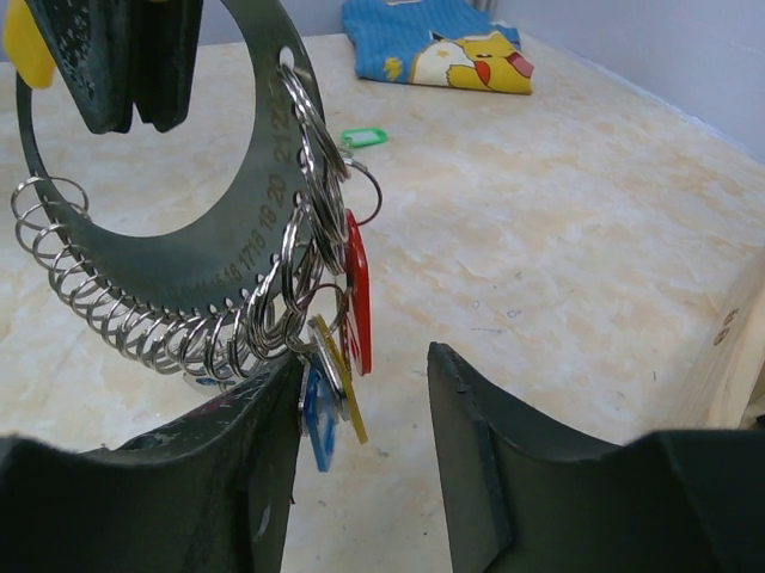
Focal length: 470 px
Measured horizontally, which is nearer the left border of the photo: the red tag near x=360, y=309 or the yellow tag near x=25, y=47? The yellow tag.
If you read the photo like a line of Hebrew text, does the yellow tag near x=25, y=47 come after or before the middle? After.
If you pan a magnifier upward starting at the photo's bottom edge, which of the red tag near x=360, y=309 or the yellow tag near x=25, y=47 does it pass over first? The red tag.
